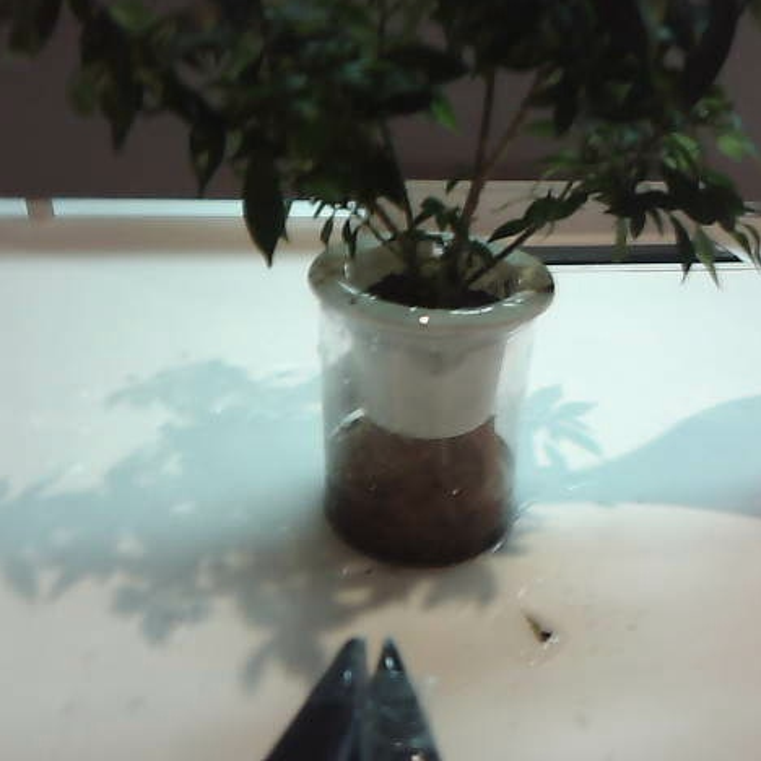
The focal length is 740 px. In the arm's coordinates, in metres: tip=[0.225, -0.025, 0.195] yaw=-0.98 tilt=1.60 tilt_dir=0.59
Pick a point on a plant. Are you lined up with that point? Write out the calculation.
Plant: at (287, 90)
Spot straight below the gripper: below the picture
Gap right in the picture ≈ -0.047 m
Gap up in the picture ≈ 0.196 m
Picture right, in the arm's axes = (cos(yaw), sin(yaw)) = (cos(-0.98), sin(-0.98)) = (0.557, -0.830)
Picture up, in the arm's axes = (-sin(yaw), cos(yaw)) = (0.830, 0.557)
Move = gap right × picture right + gap up × picture up = -0.047 × (0.557, -0.830) + 0.196 × (0.830, 0.557) = (0.137, 0.148) m
New position = tip + move = (0.225, -0.025) + (0.137, 0.148) = (0.362, 0.123) m
Distance to move = √(0.137² + 0.148²) = 0.202 m
Lined up (within 0.02 m)? 0.202 ≥ 0.02, so no
